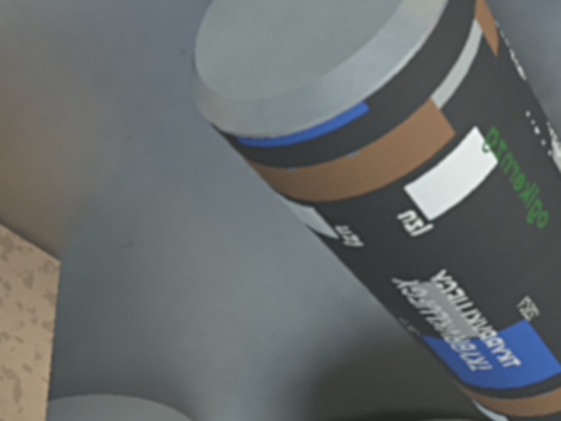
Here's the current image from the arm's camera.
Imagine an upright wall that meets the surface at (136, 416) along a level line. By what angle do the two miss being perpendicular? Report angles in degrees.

roughly 86°

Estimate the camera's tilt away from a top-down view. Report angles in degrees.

roughly 47°

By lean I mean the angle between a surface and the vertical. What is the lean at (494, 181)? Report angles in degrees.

roughly 56°

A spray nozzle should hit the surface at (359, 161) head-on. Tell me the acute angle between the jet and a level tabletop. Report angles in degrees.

roughly 86°

